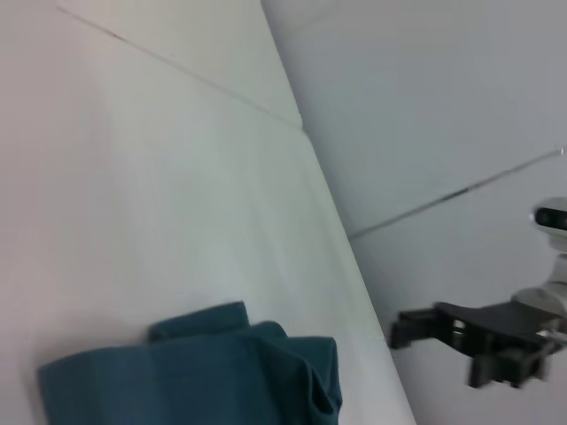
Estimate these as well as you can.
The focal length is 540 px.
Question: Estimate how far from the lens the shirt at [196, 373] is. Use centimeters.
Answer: 39.2 centimetres

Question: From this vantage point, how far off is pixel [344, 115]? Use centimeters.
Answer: 93.8 centimetres

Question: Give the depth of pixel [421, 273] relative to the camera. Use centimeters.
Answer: 87.7 centimetres

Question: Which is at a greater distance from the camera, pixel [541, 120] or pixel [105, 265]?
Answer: pixel [541, 120]

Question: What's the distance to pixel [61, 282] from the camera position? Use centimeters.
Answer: 35.0 centimetres

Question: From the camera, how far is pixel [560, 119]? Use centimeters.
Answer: 79.6 centimetres

